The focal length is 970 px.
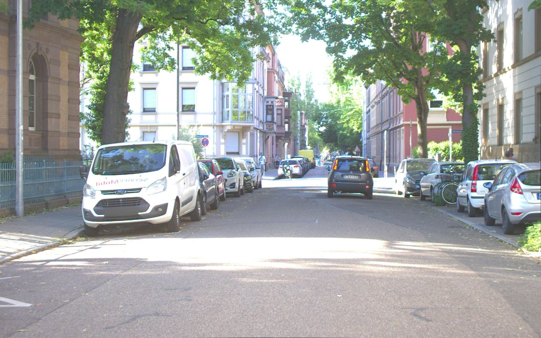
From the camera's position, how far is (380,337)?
27.0ft

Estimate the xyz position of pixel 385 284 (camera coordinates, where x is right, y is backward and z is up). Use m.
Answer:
(1.37, -11.39, -1.39)

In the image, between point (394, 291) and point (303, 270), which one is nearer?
point (394, 291)

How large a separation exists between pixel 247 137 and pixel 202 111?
415 centimetres

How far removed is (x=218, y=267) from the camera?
13.1m

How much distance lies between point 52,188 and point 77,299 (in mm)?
15995

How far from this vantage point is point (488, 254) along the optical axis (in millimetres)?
15661

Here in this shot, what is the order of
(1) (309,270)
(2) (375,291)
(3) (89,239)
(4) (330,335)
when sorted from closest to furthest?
1. (4) (330,335)
2. (2) (375,291)
3. (1) (309,270)
4. (3) (89,239)

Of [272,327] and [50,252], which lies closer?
[272,327]

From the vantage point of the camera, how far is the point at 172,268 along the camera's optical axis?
13264mm

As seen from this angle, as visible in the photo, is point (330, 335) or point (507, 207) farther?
point (507, 207)

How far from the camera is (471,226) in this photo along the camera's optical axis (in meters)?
22.6

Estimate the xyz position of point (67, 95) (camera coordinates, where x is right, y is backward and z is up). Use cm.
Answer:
(-845, -4063, 295)

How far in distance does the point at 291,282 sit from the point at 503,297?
247cm

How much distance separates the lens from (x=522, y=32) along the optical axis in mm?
38215

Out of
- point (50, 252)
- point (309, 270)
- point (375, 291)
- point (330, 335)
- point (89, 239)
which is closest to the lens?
point (330, 335)

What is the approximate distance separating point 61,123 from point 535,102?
19007mm

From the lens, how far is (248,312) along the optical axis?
9.33m

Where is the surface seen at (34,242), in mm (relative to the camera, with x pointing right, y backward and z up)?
(-4272, -17617, -1402)

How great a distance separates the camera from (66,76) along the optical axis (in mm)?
40632

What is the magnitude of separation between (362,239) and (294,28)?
35.3 metres

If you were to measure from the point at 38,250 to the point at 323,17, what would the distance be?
31.0m

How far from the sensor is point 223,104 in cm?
7517
